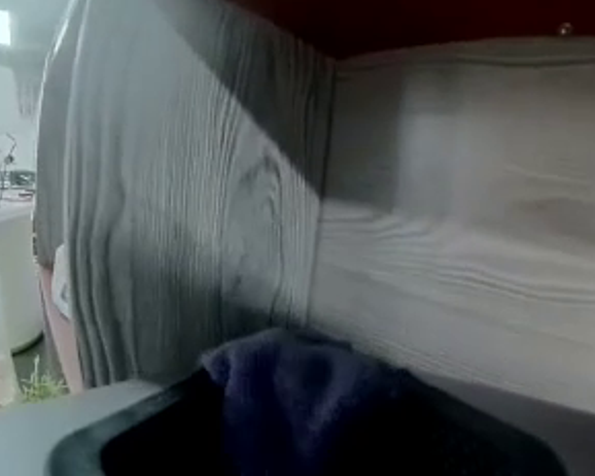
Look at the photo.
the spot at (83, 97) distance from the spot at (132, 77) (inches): 0.7
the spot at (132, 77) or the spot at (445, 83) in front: spot at (132, 77)
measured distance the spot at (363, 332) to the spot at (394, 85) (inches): 5.4
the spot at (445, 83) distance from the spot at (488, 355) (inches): 5.1
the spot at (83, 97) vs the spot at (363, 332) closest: spot at (83, 97)
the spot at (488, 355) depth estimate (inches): 4.9
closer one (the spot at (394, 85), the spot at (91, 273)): spot at (91, 273)
